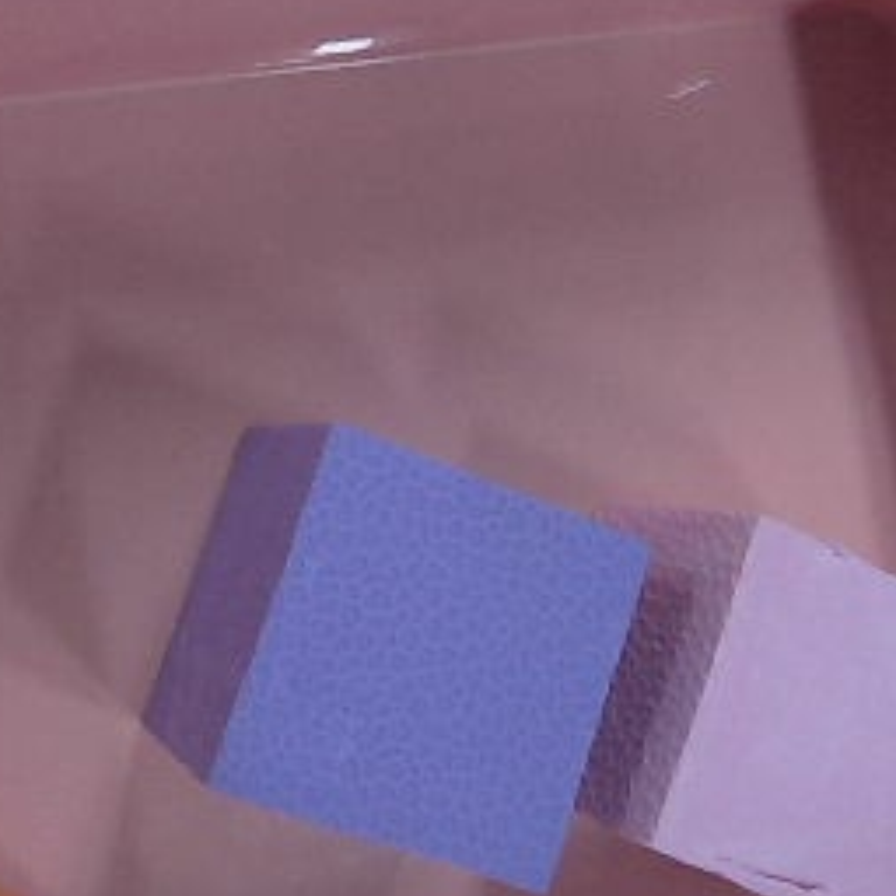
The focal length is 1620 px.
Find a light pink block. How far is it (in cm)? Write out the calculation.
Pixel: (810, 708)
Opposite edges: (726, 876), (835, 547)
Size in the image = √((835 − 726)² + (876 − 547)²) = 347 px
Physical size ≈ 6.1 cm
Depth = focal length × physical size / size in the image = 1620 × 6.1 / 347 = 28.5 cm
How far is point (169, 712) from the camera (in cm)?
29.4
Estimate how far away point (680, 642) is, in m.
0.295
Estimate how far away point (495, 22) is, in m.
0.328
